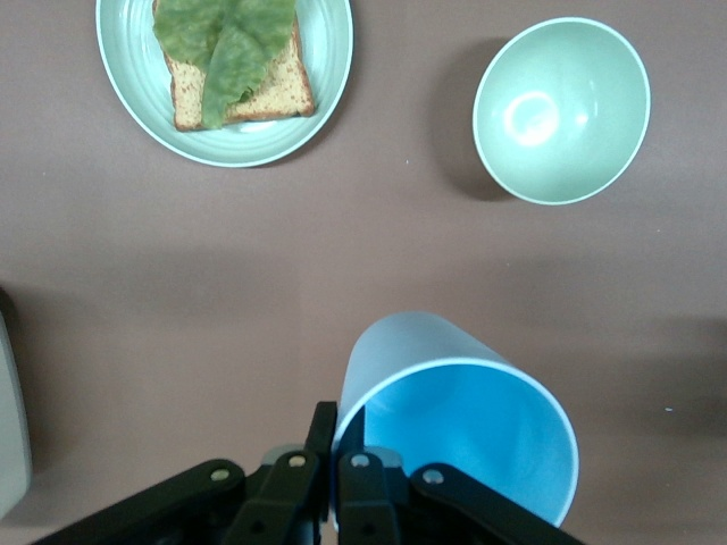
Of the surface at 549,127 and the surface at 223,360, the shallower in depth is the surface at 549,127.
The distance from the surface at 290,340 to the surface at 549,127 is 30.6 cm.
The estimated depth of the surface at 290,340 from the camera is 43.3 cm.
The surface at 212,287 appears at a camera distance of 41.8 cm.
